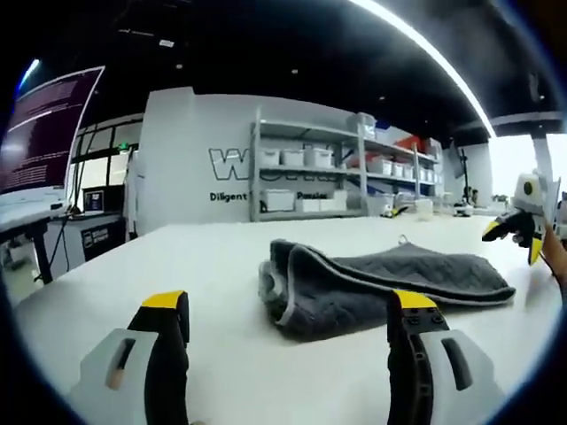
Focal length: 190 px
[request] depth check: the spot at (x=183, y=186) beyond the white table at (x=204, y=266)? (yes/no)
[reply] Yes
